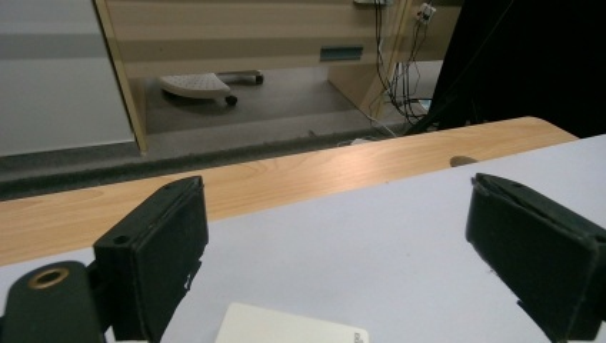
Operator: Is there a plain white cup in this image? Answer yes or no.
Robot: No
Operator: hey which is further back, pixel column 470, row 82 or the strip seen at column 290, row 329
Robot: pixel column 470, row 82
